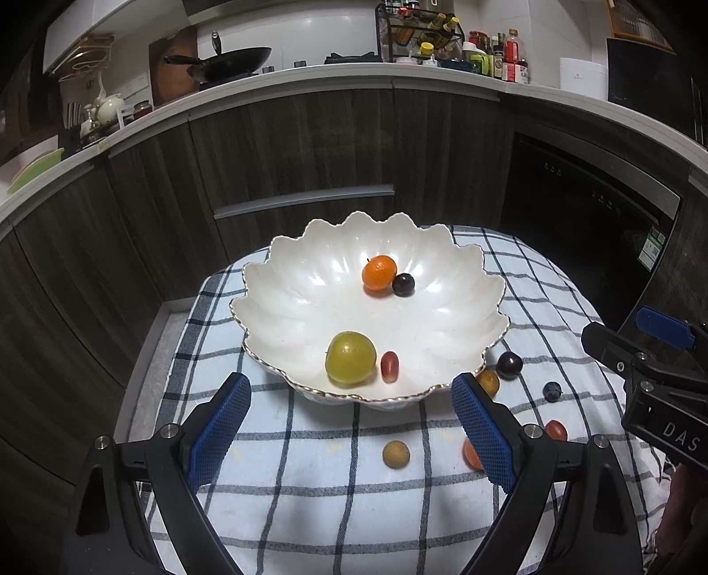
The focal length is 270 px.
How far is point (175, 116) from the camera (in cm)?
52.9
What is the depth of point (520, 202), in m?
0.71
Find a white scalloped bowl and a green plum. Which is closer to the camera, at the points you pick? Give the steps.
White scalloped bowl: at (305, 294), depth ≈ 34.1 cm
Green plum: at (350, 362), depth ≈ 22.4 cm
Comparison: 22.4 < 34.1
Closer: green plum
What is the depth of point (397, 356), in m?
0.26
